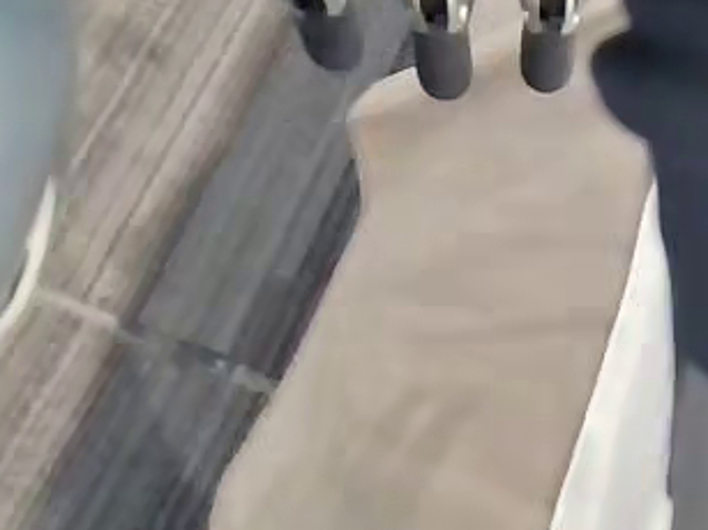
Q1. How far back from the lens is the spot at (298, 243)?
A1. 61.1 centimeters.

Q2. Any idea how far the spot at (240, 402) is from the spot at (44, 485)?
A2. 13.1 centimeters.

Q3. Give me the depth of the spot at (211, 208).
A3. 58.2 centimeters.

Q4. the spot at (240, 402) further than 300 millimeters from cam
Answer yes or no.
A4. Yes.

